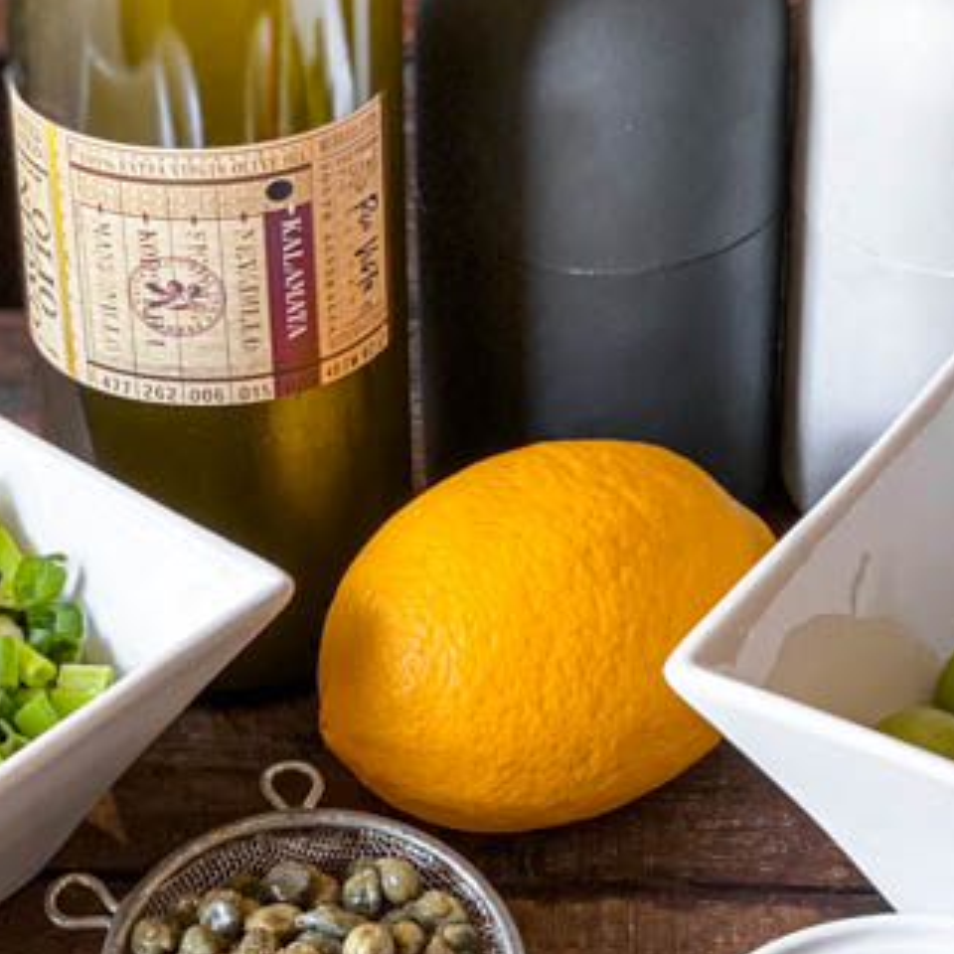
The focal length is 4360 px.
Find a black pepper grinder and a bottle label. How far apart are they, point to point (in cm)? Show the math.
Black pepper grinder: at (603, 46), depth ≈ 88.9 cm
Bottle label: at (207, 260), depth ≈ 86.3 cm
Gap in the image plane ≈ 9.1 cm
Depth gap = 88.9 − 86.3 = 2.6 cm
Total distance = √(gap in the image plane² + depth gap²) = √(9.1² + 2.6²) = 9.5 cm
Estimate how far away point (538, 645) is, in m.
0.853
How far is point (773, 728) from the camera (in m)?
0.805
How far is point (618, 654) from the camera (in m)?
0.858
